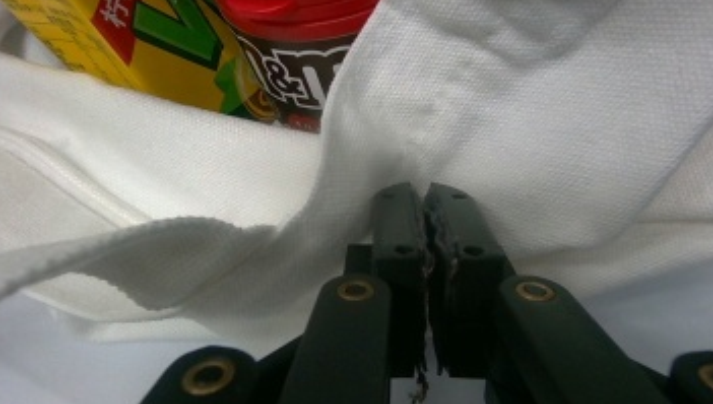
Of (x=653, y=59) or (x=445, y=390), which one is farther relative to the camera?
(x=445, y=390)

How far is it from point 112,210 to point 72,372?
0.184 feet

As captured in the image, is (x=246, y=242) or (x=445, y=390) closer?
(x=246, y=242)

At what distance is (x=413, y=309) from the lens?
0.249ft

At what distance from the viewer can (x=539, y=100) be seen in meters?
0.092

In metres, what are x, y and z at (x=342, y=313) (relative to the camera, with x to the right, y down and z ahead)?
(-0.002, 0.016, 0.064)

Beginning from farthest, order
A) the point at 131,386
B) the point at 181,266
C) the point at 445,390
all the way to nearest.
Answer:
the point at 131,386
the point at 445,390
the point at 181,266

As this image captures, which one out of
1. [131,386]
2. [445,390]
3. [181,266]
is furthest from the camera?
[131,386]

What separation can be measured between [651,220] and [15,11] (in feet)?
0.526

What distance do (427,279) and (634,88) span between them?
0.054 m

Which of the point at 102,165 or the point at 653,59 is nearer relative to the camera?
the point at 653,59

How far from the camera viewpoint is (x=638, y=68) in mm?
80

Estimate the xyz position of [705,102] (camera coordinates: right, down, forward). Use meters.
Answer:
(0.062, -0.018, 0.075)

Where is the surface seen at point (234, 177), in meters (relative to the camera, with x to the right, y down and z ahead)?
(-0.030, -0.006, 0.110)

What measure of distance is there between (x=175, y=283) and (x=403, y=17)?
70 mm

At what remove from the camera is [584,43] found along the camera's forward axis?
8.4 cm

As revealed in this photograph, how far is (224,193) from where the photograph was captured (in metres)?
0.112

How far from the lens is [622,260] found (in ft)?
0.337

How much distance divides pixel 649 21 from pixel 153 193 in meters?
0.117

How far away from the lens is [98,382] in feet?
0.431

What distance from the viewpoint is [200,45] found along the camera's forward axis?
12.1 centimetres

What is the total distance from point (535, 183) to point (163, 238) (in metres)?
0.074

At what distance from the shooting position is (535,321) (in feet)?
0.200
